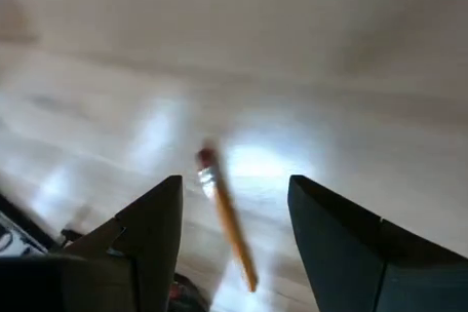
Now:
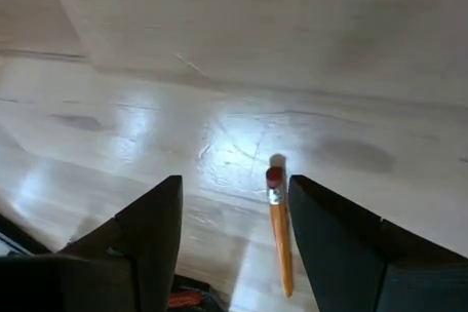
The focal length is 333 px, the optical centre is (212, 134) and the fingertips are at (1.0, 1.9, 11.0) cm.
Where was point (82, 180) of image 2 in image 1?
[86, 169]
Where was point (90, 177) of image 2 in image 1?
[92, 166]
